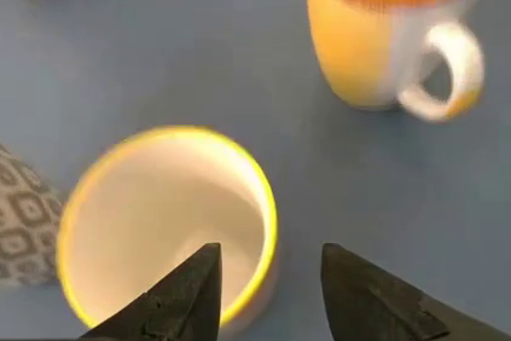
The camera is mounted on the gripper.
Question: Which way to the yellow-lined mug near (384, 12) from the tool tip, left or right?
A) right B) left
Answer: A)

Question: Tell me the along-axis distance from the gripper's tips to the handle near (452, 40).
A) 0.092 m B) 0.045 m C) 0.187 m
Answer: A)

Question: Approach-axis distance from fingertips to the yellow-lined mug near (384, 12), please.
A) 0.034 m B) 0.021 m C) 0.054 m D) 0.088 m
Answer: D)

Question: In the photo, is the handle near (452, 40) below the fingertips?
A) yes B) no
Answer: B)

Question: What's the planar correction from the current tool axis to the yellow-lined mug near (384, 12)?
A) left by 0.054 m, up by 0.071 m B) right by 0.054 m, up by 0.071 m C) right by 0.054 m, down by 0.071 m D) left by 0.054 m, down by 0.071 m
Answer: B)

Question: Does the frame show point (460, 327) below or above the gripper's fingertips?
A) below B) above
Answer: A)

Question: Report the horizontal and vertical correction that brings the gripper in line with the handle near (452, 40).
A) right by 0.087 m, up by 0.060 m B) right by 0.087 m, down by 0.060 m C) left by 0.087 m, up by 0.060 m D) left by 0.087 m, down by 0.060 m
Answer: A)

